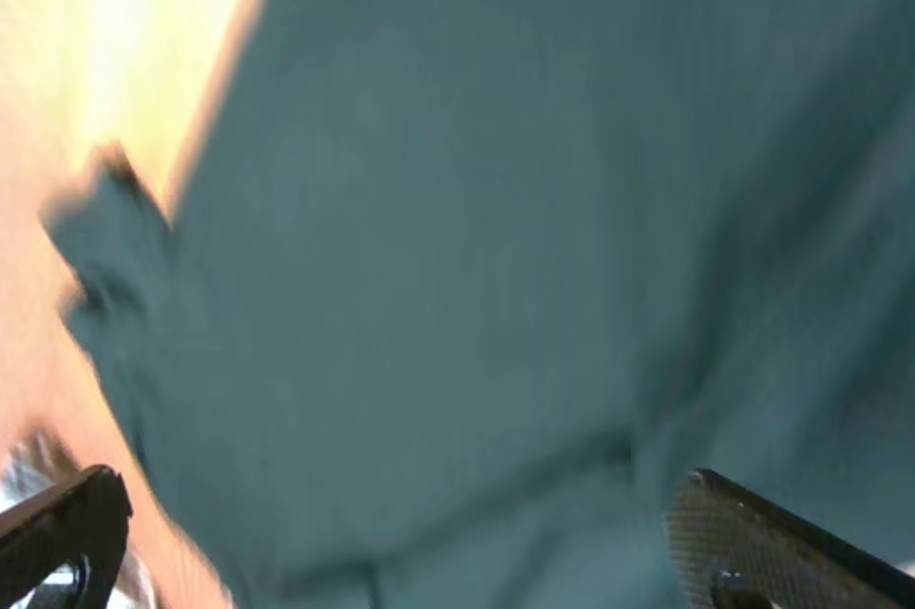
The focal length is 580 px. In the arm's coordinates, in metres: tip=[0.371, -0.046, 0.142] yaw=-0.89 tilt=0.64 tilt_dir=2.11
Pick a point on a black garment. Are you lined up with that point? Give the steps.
Black garment: pixel (558, 266)
Where the gripper would land if lowered straight down: (648, 270)
Gap right in the image ≈ -0.034 m
Gap up in the image ≈ -0.006 m
Image right, in the arm's axes = (cos(yaw), sin(yaw)) = (cos(-0.89), sin(-0.89)) = (0.629, -0.777)
Image up, in the arm's axes = (-sin(yaw), cos(yaw)) = (0.777, 0.629)
Move = gap right · image right + gap up · image up = -0.034 · (0.629, -0.777) + (-0.006) · (0.777, 0.629) = (-0.026, 0.023) m
New position = tip + move = (0.371, -0.046) + (-0.026, 0.023) = (0.345, -0.023) m
Length of the move = √((-0.026)² + 0.023²) = 0.035 m
Lined up (within 0.02 m)? 0.035 ≥ 0.02, so no
